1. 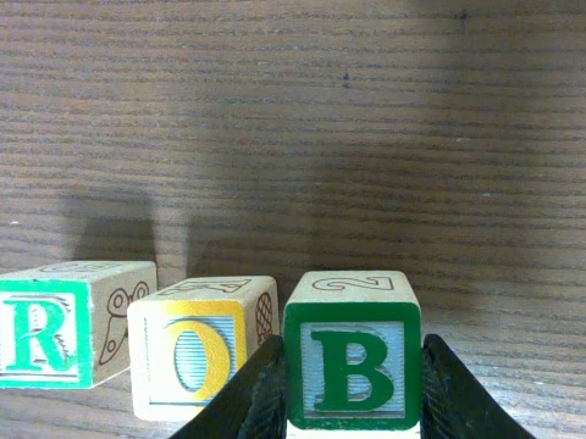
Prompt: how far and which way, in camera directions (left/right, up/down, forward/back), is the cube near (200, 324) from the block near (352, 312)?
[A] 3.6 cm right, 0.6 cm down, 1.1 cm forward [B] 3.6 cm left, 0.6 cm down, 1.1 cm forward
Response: [B]

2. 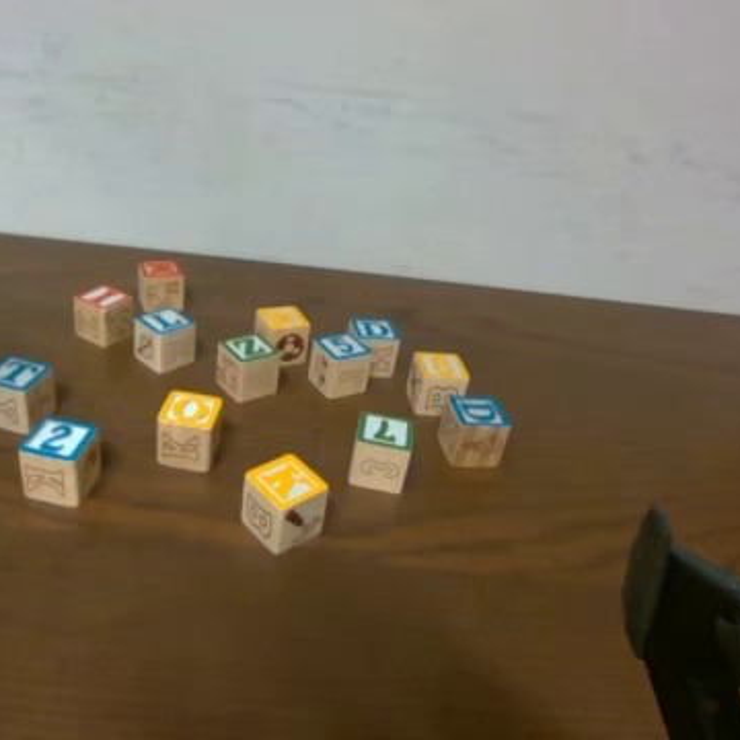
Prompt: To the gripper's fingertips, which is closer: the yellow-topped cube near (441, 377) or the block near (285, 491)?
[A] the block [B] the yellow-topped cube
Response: [A]

